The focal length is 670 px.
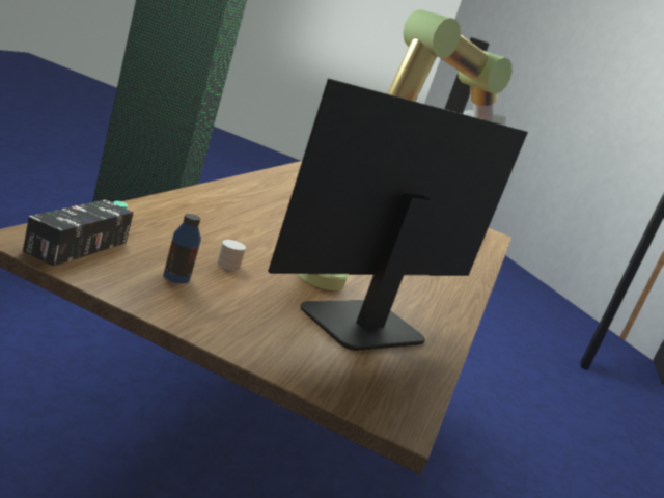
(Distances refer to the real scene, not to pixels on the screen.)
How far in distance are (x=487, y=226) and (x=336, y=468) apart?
0.991 m

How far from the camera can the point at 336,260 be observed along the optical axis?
1189mm

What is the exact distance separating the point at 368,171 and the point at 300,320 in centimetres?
31.0

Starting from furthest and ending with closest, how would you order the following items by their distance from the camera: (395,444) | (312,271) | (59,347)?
(59,347) → (312,271) → (395,444)

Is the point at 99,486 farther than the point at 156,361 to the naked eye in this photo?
No

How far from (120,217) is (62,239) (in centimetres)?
15.6

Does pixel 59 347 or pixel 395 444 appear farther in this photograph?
pixel 59 347

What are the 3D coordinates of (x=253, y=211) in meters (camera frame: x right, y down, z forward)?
(-0.209, -0.101, 1.792)

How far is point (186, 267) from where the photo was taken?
1.223 metres

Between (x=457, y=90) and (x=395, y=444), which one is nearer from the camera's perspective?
(x=395, y=444)

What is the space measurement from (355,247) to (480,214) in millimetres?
328

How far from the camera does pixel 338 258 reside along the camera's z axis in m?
1.190

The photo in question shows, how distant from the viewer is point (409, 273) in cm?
132.9

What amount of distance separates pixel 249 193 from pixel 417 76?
2.458 feet

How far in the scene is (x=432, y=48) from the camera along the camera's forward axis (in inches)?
51.60

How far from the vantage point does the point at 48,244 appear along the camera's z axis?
1.131 meters

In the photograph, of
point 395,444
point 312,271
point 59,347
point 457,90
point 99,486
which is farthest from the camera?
point 457,90

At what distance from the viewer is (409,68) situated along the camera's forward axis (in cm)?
133.6

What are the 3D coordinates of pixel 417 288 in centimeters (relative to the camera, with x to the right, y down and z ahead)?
(20.7, 9.7, 162.5)

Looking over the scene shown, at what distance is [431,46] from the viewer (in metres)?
1.310

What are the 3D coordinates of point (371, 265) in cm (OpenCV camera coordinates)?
(7.4, 3.0, 125.1)

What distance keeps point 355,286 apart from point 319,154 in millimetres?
509

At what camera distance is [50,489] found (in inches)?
63.18
